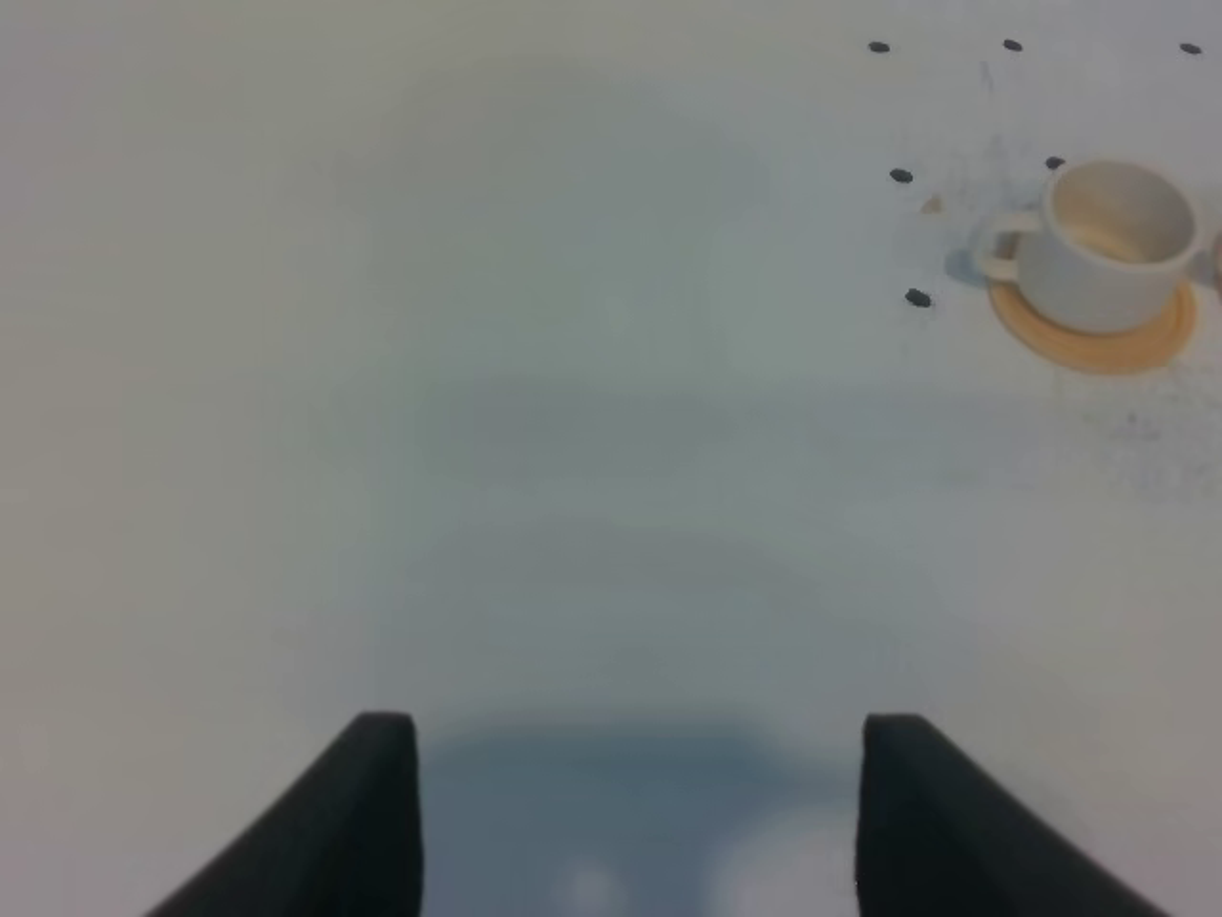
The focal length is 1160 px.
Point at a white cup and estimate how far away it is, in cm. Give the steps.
Pixel: (1110, 239)
Edges: (1044, 313), (1144, 167)
Apparent span = sqrt((1144 - 1044)**2 + (313 - 167)**2) = 177 px
Physical span ~ 6.0 cm
Distance from the camera = focal length * physical span / apparent span = 1160 * 6.0 / 177 = 39.3 cm
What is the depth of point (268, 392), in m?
0.38
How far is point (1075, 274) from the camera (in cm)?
37.4
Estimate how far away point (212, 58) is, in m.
0.48
